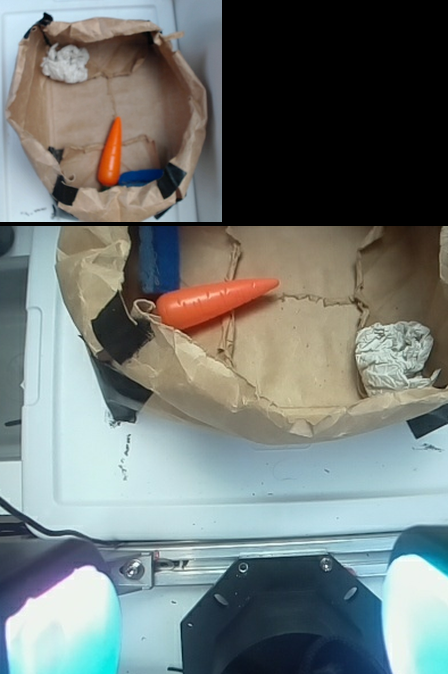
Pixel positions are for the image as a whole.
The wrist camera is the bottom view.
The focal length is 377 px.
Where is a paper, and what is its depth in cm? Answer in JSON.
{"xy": [392, 357], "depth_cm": 25.2}
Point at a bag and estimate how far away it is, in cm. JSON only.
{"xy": [234, 396], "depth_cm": 16.9}
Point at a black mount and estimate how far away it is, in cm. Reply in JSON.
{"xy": [289, 630], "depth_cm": 20.5}
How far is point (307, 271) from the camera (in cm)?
30.5
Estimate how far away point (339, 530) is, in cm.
28.7
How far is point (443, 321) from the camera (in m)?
0.225
